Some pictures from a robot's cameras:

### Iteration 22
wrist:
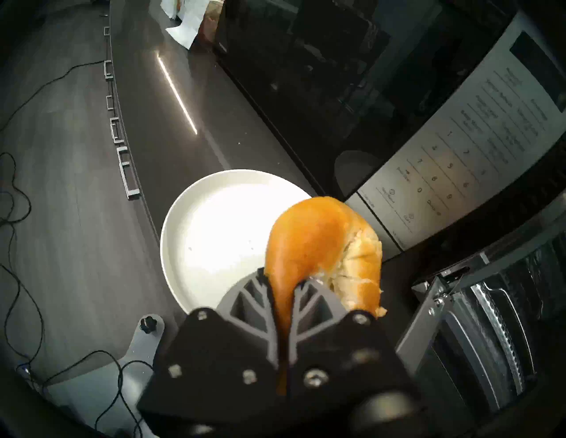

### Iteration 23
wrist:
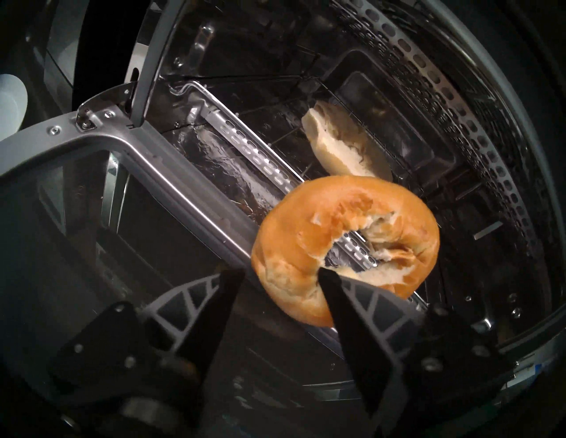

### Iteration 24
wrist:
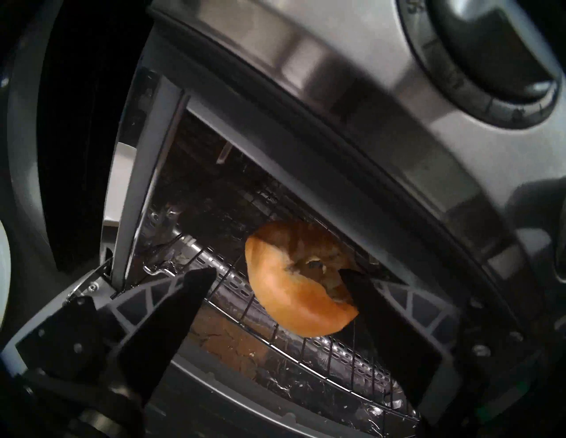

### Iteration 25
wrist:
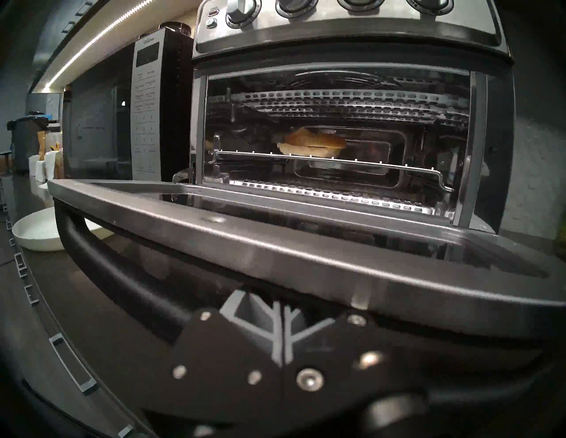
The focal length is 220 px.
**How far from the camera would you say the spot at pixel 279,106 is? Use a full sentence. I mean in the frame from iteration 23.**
The camera sees the spot at pixel 279,106 at a depth of 0.320 metres.

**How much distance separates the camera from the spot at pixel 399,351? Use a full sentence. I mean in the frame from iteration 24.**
The z-distance from the camera to the spot at pixel 399,351 is 0.067 metres.

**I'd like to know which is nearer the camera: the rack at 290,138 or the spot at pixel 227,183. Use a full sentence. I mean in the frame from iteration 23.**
Measured from the camera, the closer of the rack at 290,138 and the spot at pixel 227,183 is the spot at pixel 227,183.

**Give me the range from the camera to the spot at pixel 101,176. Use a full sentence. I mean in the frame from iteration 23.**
Along the camera's viewing axis, the spot at pixel 101,176 is 0.179 metres out.

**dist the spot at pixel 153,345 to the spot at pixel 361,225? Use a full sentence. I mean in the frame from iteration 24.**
The spot at pixel 153,345 and the spot at pixel 361,225 sit about 0.085 metres from each other.

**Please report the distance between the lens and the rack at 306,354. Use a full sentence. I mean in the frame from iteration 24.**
From the look of it, the rack at 306,354 is 0.223 metres from the camera.

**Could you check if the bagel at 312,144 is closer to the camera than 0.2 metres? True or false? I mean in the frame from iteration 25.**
false

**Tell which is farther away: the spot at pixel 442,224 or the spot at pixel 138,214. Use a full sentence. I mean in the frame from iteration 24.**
From the camera's viewpoint, the farther of the spot at pixel 442,224 and the spot at pixel 138,214 is the spot at pixel 138,214.

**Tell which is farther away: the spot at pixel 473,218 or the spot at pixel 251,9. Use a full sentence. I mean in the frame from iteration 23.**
Of the spot at pixel 473,218 and the spot at pixel 251,9, the one with the larger depth is the spot at pixel 473,218.

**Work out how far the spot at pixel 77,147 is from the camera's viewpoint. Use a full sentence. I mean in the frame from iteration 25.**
The spot at pixel 77,147 lies at roughly 0.454 metres from the camera.

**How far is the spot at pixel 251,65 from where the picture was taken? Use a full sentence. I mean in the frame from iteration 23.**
The distance from the camera to the spot at pixel 251,65 comes out to 0.193 metres.

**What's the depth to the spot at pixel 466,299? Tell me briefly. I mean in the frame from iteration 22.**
The depth of the spot at pixel 466,299 is 0.190 metres.

